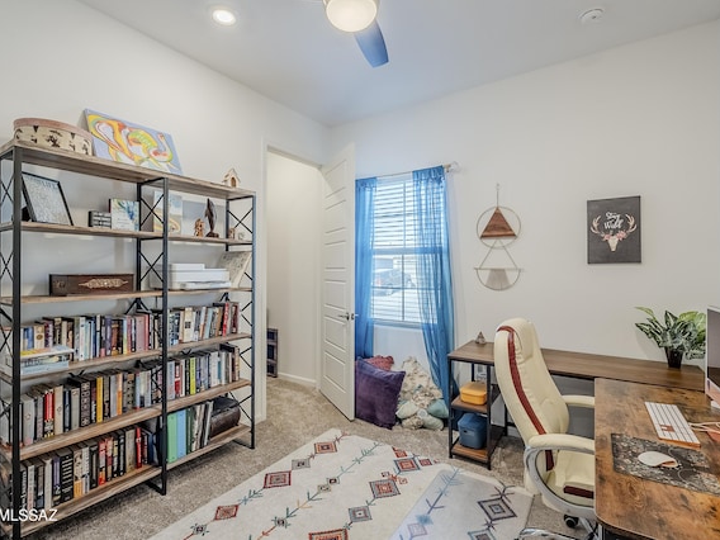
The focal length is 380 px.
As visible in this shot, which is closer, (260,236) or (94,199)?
(94,199)

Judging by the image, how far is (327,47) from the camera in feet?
8.35

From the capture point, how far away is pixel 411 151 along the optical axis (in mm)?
3481

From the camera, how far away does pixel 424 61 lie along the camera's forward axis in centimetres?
275

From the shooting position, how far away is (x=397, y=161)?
356 cm

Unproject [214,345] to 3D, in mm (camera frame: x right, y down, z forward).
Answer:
(-1112, 578, 2885)

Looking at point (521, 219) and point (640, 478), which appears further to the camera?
point (521, 219)

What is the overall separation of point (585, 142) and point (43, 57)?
3376 mm

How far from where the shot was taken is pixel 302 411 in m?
3.42

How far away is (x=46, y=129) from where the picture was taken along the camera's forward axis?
1753mm

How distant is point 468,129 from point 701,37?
147 centimetres

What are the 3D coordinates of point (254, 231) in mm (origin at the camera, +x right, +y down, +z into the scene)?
(-773, -281, 2752)

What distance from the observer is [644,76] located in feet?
8.37

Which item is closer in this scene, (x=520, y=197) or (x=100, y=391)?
(x=100, y=391)

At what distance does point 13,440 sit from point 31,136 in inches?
53.3

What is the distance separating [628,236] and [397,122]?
210 centimetres

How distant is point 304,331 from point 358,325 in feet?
2.40

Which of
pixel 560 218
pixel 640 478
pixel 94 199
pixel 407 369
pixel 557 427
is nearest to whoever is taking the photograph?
pixel 640 478

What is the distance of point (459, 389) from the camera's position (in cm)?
300

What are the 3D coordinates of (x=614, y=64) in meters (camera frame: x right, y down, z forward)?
(1.74, -1.41, 2.64)

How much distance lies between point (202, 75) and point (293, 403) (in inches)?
113

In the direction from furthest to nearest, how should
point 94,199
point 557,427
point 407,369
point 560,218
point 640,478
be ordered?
1. point 407,369
2. point 560,218
3. point 94,199
4. point 557,427
5. point 640,478

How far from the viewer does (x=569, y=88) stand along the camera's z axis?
279cm
